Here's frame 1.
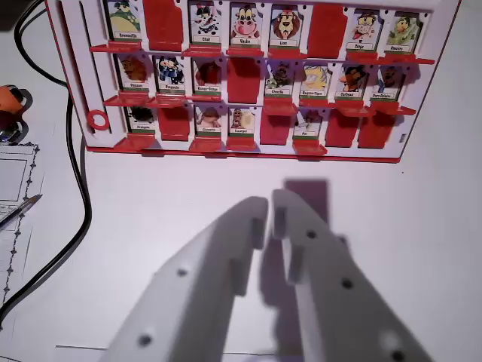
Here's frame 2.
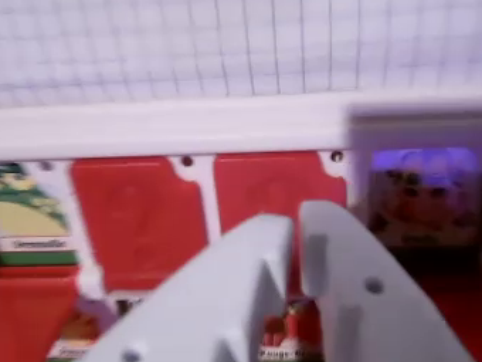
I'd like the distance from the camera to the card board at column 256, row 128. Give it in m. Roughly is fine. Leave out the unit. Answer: 0.10
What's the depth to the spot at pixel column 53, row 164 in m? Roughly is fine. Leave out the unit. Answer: 0.11
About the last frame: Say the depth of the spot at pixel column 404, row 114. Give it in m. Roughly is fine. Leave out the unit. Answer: 0.09
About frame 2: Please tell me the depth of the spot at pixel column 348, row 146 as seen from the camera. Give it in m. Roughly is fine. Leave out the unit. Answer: 0.10
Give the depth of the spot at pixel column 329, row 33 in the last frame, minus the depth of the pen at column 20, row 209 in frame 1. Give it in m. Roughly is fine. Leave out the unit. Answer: -0.16
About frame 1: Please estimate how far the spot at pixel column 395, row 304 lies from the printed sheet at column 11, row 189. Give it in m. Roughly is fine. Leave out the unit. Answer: 0.38
